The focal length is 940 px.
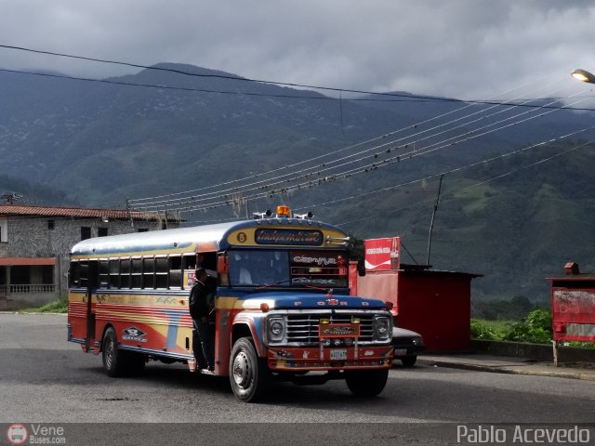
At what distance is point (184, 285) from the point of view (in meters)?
16.0

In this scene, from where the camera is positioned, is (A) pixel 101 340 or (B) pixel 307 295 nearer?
(B) pixel 307 295

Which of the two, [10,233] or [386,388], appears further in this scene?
[10,233]

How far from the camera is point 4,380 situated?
17094 millimetres

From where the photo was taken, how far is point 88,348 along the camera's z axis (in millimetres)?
20547

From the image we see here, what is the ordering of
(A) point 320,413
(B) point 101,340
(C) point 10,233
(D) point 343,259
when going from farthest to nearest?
(C) point 10,233
(B) point 101,340
(D) point 343,259
(A) point 320,413

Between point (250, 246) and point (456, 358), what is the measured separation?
10236 mm

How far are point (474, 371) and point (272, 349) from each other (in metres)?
8.64

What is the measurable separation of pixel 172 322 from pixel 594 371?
923 centimetres

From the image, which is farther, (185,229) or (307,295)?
(185,229)

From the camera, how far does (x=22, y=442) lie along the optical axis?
1032cm

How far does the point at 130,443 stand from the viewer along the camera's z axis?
10281mm

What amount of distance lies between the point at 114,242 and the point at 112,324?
171 cm

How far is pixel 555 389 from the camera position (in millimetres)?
16234

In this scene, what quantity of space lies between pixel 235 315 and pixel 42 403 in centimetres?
311

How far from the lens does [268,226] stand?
15164 mm

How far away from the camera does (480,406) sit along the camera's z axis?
13.4m

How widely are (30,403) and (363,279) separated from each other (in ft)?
46.6

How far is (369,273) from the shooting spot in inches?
1031

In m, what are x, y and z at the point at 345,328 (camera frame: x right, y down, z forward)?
(0.70, 1.55, 13.81)

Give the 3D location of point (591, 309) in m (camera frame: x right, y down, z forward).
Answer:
(6.35, 1.87, 20.23)

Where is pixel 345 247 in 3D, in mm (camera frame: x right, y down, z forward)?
(806, 415, 15805)

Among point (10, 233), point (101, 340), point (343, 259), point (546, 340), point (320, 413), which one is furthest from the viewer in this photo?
point (10, 233)
